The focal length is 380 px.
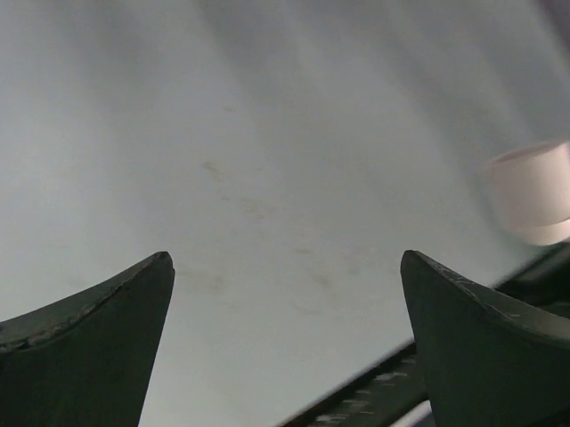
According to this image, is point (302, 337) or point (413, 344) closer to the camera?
point (302, 337)

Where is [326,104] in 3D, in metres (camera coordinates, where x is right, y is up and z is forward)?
(0.051, 0.134, 0.470)

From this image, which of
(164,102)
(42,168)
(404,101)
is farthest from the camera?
(404,101)

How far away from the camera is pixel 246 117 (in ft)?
1.43

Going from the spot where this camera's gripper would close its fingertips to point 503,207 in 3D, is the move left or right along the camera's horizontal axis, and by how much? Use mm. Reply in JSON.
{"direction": "right", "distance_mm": 95}

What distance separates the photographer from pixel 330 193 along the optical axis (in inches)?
17.51

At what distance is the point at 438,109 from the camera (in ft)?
1.71

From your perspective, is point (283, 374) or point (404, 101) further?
point (404, 101)

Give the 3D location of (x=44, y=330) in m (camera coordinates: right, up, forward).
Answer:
(-0.048, -0.023, 0.077)

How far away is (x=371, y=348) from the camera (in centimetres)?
41.7

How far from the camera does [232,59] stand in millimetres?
447

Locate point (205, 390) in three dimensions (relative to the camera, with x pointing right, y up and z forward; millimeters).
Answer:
(-75, -168, 361)

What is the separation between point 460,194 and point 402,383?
252mm

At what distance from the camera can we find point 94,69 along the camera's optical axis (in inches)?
15.63

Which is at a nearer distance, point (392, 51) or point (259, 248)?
point (259, 248)

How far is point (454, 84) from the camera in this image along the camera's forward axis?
542mm

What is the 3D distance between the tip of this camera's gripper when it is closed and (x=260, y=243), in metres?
0.26

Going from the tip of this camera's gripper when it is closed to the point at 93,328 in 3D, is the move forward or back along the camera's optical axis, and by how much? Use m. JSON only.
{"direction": "back", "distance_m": 0.060}

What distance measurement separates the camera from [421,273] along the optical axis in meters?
0.12

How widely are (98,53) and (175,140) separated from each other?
120 mm

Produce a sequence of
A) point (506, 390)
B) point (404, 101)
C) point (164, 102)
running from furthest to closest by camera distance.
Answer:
point (404, 101), point (164, 102), point (506, 390)

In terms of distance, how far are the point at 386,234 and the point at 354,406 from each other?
19.3 cm

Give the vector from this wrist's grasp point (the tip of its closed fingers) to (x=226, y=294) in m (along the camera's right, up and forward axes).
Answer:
(-0.059, -0.064, 0.236)

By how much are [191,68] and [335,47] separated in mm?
189

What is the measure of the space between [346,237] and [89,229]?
0.874 ft

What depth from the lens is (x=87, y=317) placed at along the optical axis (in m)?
0.09

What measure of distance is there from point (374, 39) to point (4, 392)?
0.55 meters
